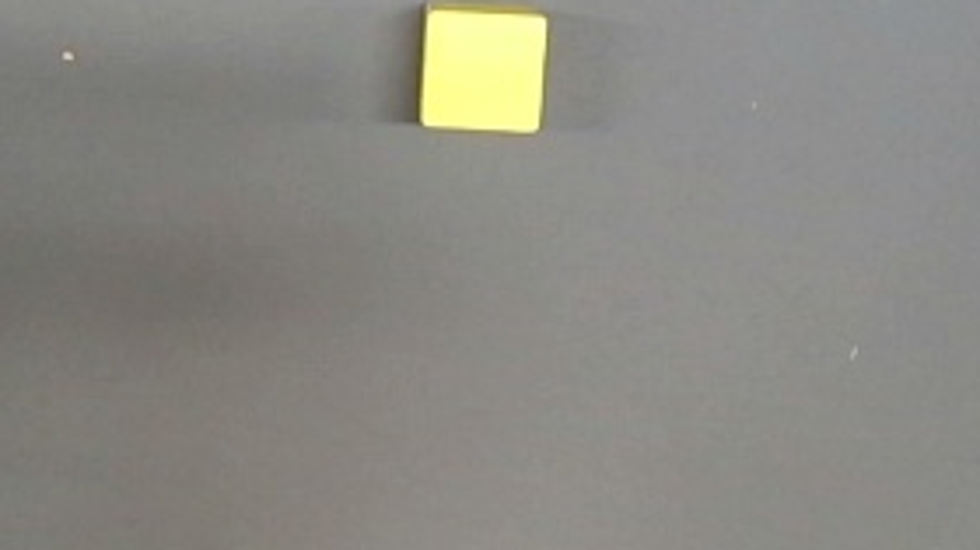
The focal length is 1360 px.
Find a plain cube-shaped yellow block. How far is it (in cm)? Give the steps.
Position in the image: (484, 47)
Edge pixels: (483, 5), (483, 131)
Size in pixels = 131 − 5 = 126 px
Actual size ≈ 5.3 cm
Distance = focal length × actual size / size in pixels = 1360 × 5.3 / 126 = 57.2 cm
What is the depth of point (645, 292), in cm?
62.8
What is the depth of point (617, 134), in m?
0.614
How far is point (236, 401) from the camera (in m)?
0.642
